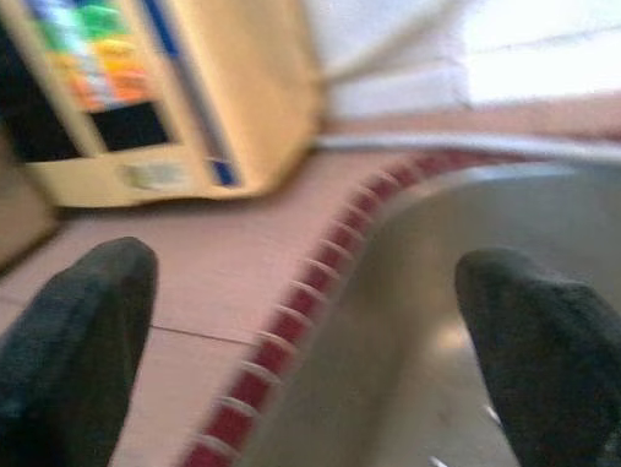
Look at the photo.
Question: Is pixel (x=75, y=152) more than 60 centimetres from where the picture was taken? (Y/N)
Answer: N.

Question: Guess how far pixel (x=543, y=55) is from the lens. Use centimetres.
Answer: 34.7

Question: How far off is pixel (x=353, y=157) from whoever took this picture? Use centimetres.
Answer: 38.3

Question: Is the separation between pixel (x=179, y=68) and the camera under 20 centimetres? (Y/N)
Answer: N.

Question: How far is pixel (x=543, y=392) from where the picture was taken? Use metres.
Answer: 0.075

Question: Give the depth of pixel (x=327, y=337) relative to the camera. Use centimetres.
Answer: 26.0

